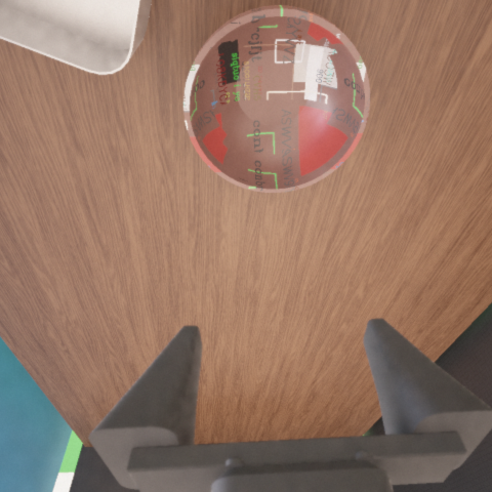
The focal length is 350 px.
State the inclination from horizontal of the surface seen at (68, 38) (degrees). 90
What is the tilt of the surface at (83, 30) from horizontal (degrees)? 1
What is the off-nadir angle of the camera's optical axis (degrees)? 45
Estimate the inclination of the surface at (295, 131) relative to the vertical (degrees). 56
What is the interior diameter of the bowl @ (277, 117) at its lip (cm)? 16
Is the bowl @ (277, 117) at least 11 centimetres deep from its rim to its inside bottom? no
